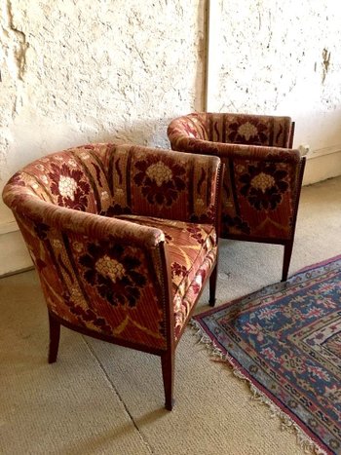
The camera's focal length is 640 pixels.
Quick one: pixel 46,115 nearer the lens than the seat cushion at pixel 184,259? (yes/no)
no
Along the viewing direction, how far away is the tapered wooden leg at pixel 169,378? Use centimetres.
Somewhere near 175.0 cm.
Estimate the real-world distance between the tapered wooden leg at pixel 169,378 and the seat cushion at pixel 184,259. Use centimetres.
They're about 33.3 cm apart.
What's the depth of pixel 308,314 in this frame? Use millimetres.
I'd say 2152 mm.
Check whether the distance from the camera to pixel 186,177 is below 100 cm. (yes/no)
no
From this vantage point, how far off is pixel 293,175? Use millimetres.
Approximately 2085 mm.
